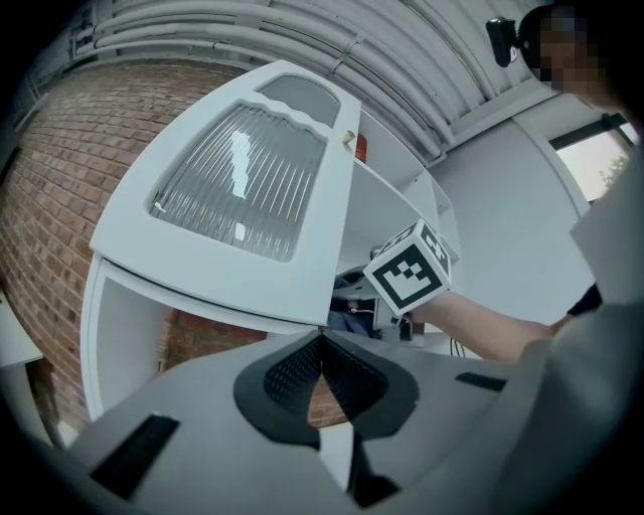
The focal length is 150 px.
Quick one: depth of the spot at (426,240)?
13 cm

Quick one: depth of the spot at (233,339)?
37 cm

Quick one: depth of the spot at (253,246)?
16 cm

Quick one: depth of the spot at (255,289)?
14 cm

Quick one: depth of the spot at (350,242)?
56 cm

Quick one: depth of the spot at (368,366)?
6 cm

